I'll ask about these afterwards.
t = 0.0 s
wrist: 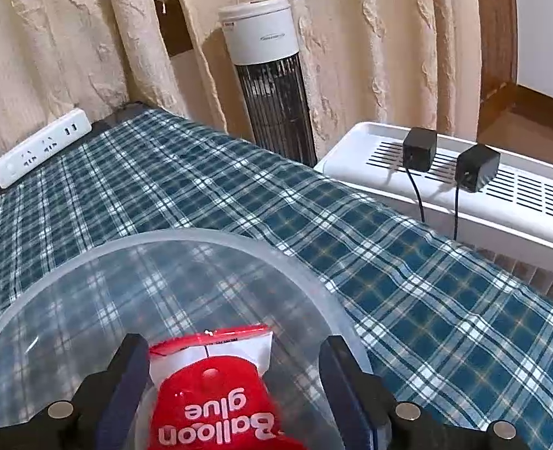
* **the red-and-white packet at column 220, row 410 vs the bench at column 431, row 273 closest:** red-and-white packet
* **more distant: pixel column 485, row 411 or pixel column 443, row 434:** pixel column 485, row 411
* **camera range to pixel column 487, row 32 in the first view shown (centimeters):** 139.9
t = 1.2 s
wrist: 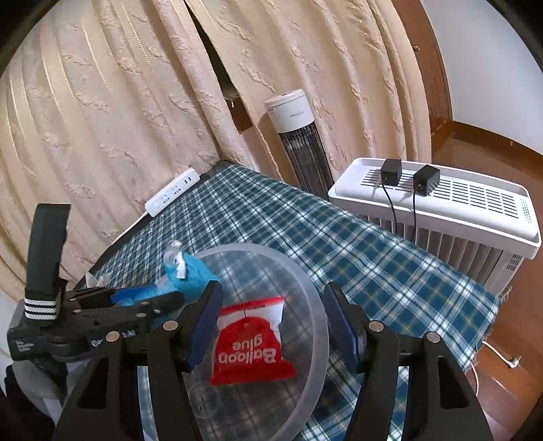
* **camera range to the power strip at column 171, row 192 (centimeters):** 55.4
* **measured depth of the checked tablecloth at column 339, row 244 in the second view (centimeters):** 20.1
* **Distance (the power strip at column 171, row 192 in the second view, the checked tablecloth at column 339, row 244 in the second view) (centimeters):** 51.9
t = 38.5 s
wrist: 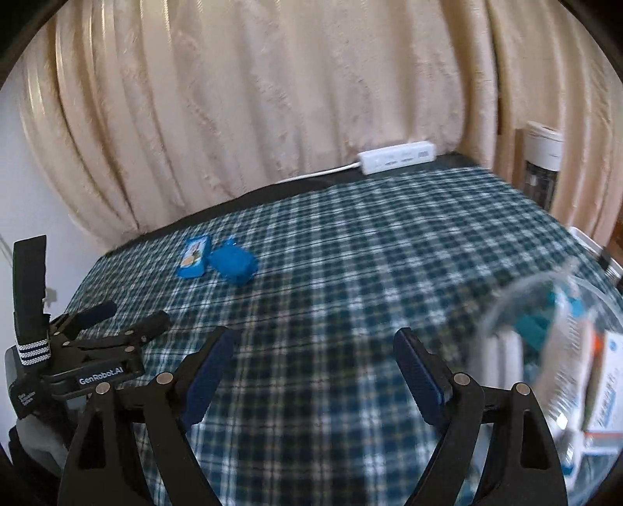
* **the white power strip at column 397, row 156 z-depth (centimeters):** 46.3
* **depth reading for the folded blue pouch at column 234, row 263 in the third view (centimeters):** 31.1
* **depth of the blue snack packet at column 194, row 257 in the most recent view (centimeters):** 35.5
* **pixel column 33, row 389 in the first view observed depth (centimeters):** 16.1
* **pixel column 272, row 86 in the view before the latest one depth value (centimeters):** 54.1
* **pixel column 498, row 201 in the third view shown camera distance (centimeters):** 30.3
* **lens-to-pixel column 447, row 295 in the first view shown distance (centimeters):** 16.8
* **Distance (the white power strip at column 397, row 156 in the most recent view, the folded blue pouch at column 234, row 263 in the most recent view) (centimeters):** 40.4
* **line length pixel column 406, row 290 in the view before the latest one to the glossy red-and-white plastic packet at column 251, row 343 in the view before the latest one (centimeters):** 12.6
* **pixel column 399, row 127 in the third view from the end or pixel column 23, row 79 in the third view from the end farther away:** pixel column 399, row 127 in the third view from the end
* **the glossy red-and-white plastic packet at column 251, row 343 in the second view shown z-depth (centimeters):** 14.0
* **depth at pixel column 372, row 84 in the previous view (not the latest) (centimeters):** 61.4
